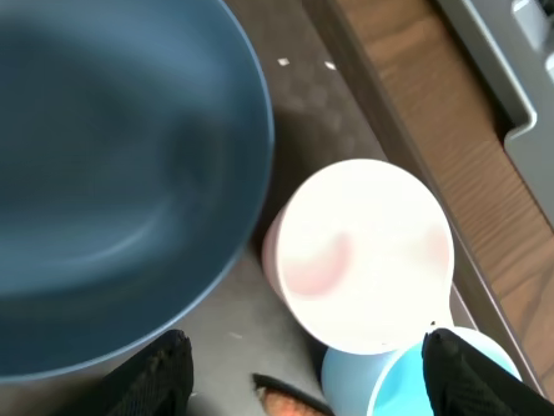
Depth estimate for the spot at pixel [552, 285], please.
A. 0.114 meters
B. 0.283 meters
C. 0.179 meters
B. 0.283 meters
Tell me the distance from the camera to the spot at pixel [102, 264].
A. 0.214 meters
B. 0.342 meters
A. 0.214 meters
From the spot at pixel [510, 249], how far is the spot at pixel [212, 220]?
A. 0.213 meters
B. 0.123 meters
A. 0.213 meters
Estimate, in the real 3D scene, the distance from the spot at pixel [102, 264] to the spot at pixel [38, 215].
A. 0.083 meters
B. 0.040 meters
B. 0.040 meters
